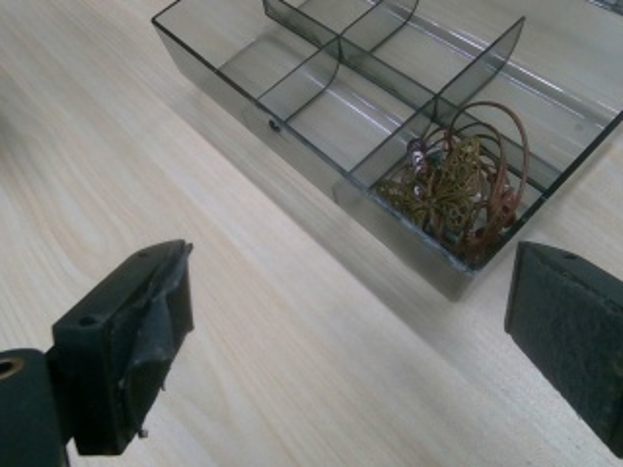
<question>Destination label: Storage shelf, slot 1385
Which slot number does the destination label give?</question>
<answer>Slot 1385</answer>
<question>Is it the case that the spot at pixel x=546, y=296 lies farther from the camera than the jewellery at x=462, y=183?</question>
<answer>no</answer>
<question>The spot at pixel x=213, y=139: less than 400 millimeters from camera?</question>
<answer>yes</answer>
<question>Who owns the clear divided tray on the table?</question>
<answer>I can't tell from the photo who owns the tray.</answer>
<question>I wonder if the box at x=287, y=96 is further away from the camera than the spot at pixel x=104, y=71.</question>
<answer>no</answer>
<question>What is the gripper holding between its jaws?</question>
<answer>Nothing, the jaws are empty</answer>
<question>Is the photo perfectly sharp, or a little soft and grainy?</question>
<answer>A little soft and grainy</answer>
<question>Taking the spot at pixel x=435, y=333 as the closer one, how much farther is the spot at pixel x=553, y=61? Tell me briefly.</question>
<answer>It's 44 millimeters farther away.</answer>
